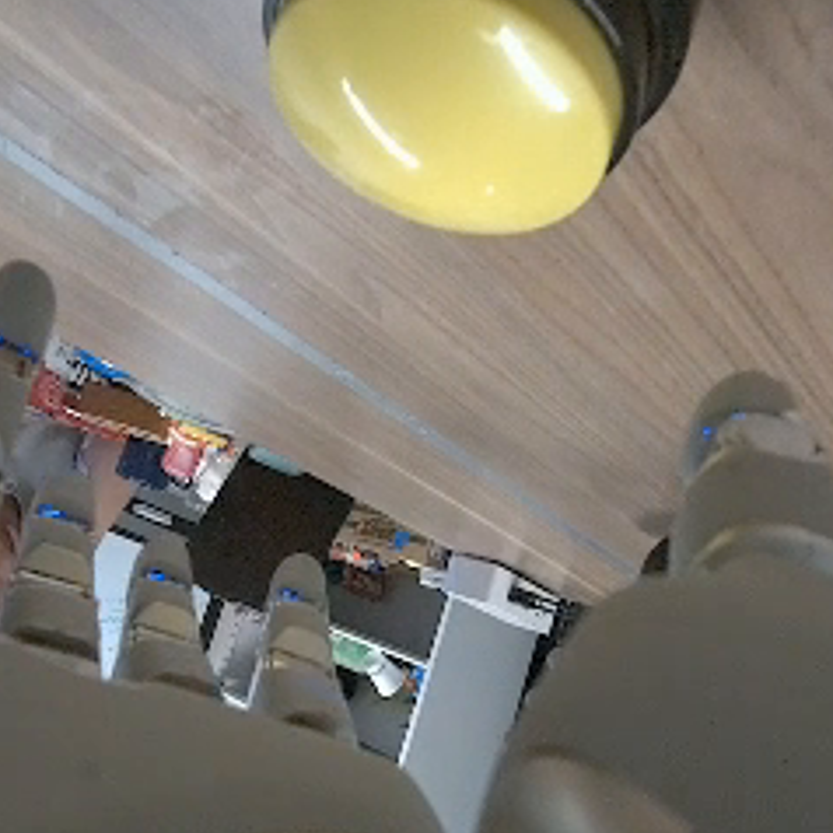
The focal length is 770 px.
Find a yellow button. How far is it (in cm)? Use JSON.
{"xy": [442, 71], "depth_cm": 13.9}
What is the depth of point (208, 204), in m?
0.298
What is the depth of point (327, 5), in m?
0.137
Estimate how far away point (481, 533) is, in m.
0.737
